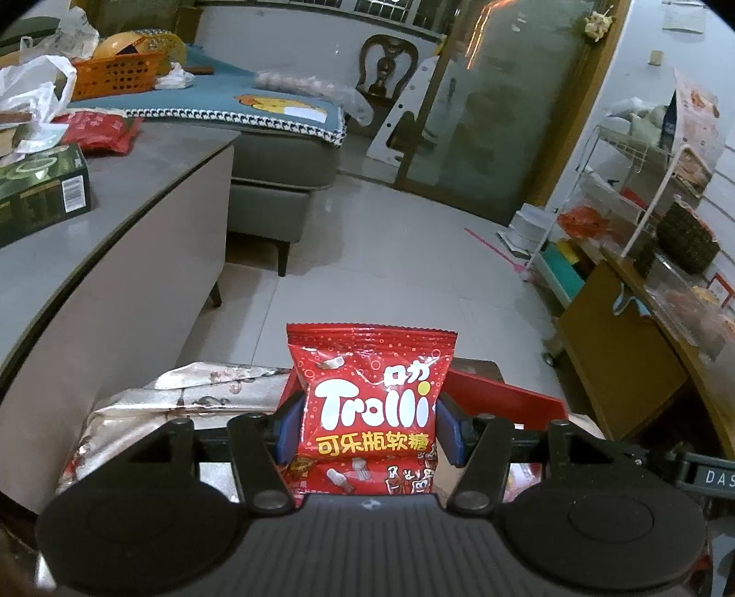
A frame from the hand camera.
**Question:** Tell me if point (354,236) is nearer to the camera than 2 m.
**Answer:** Yes.

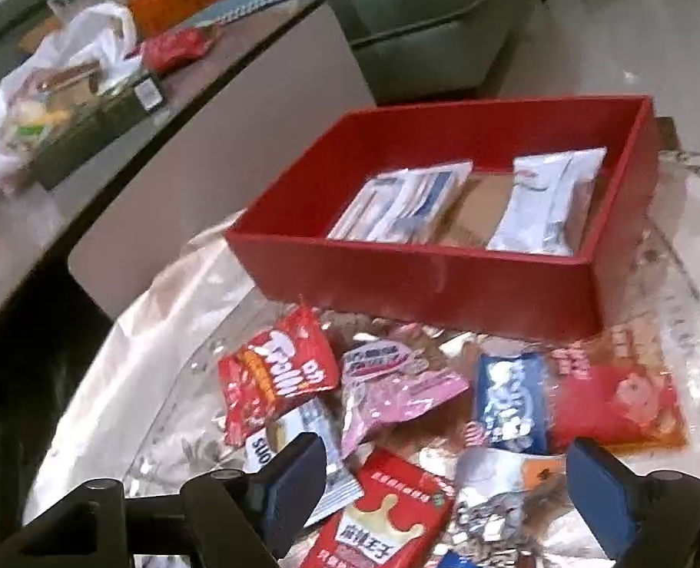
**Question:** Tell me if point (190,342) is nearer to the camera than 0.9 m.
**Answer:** Yes.

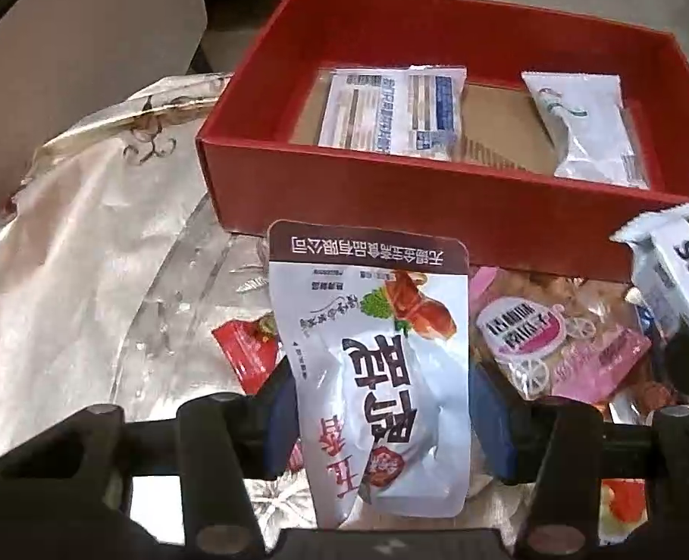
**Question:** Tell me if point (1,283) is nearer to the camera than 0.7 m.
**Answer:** Yes.

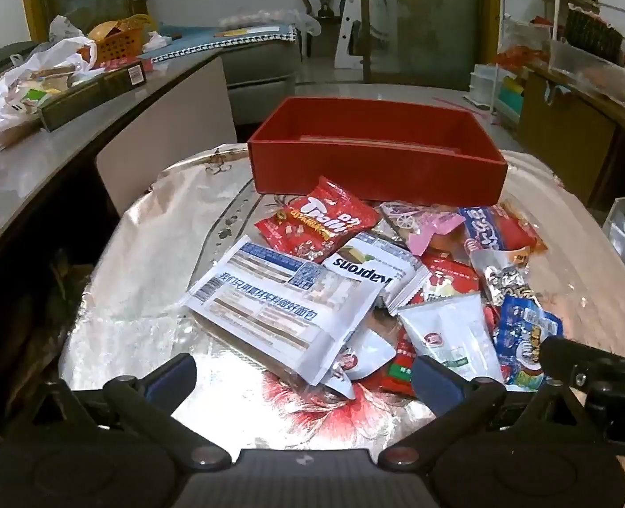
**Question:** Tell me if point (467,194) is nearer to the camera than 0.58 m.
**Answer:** Yes.

